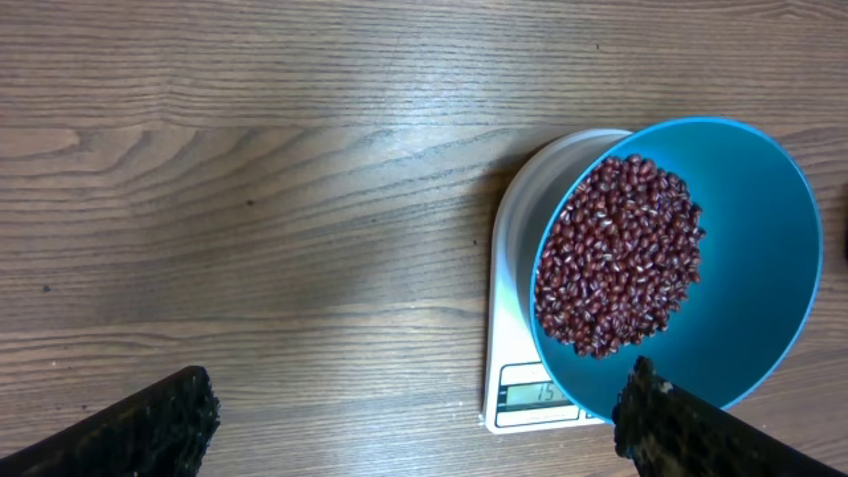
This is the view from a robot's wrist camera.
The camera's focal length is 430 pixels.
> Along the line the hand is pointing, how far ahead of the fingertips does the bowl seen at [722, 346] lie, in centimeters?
13.8
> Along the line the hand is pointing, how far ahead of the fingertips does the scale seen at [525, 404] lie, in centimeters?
16.1
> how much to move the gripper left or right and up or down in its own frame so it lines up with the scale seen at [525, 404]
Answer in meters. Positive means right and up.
[0.075, -0.178]
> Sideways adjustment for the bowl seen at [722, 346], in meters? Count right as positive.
0.185
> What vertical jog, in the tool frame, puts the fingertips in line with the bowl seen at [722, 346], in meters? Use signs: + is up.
-0.104
